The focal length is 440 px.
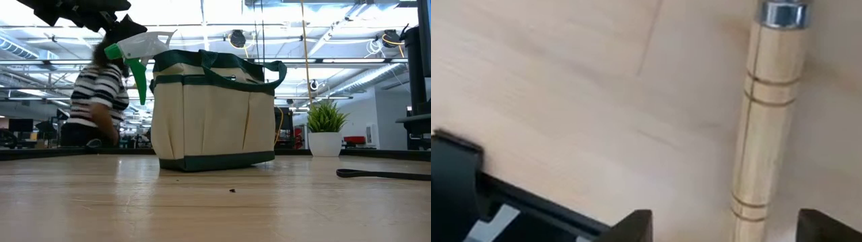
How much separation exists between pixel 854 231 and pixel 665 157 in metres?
0.102

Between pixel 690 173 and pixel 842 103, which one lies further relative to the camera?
pixel 690 173

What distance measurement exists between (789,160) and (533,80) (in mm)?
104

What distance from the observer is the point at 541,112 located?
0.620 ft

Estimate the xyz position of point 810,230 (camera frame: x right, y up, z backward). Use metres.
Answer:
(0.036, -0.024, -0.091)

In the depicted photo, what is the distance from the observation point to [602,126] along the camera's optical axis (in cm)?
18.2

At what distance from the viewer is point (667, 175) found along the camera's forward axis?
18.7 centimetres

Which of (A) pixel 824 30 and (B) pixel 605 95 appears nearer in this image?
(A) pixel 824 30

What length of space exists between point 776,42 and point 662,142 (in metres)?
0.071

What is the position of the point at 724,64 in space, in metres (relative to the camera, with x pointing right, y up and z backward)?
(0.026, 0.019, -0.144)

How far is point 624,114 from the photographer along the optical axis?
0.173 metres

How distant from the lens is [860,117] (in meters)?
0.138

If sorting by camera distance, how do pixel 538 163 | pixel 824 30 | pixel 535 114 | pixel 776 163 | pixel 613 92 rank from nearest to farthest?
1. pixel 824 30
2. pixel 776 163
3. pixel 613 92
4. pixel 535 114
5. pixel 538 163

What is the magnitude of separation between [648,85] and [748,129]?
42 millimetres

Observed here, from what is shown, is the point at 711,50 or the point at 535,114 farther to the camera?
the point at 535,114

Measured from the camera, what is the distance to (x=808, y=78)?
136 mm

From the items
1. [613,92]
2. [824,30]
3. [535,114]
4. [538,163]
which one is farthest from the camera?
[538,163]

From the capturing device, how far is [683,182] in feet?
0.611

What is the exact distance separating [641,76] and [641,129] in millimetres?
25

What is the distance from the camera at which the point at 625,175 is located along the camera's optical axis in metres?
0.196

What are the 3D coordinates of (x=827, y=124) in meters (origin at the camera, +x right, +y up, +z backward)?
(0.061, -0.001, -0.144)

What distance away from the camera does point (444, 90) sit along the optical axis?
0.657 feet

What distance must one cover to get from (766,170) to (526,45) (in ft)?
0.325
